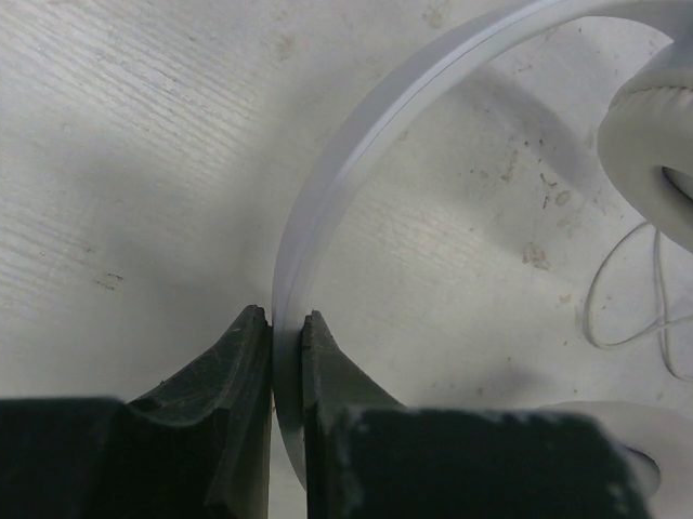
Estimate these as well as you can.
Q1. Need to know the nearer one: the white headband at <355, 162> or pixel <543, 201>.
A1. The white headband at <355, 162>.

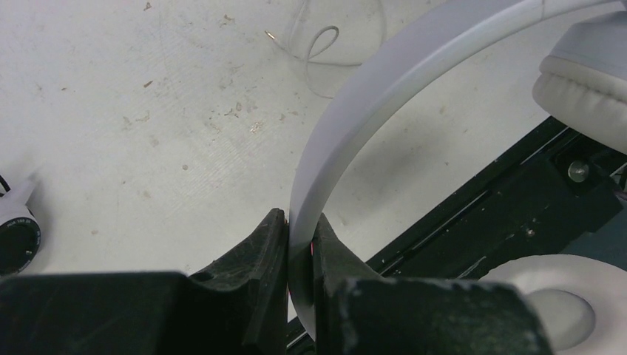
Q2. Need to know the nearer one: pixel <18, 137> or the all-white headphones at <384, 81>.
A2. The all-white headphones at <384, 81>.

